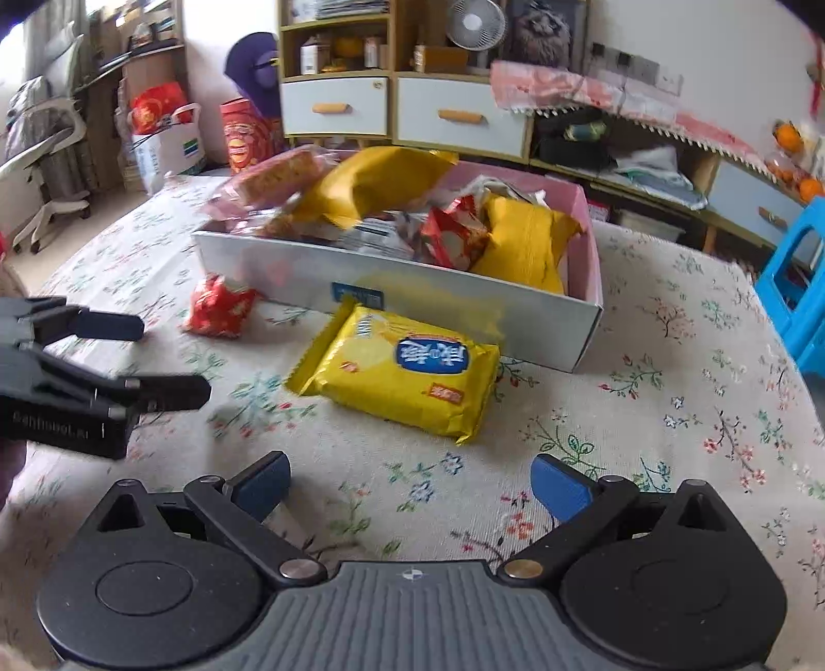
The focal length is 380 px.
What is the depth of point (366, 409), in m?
0.166
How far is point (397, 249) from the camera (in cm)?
19.1
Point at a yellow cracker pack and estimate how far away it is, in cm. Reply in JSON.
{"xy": [408, 372], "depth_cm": 16.6}
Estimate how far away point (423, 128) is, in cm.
93.2
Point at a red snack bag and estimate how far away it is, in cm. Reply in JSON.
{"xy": [219, 313], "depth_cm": 18.9}
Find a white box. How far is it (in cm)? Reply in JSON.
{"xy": [413, 289], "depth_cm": 19.1}
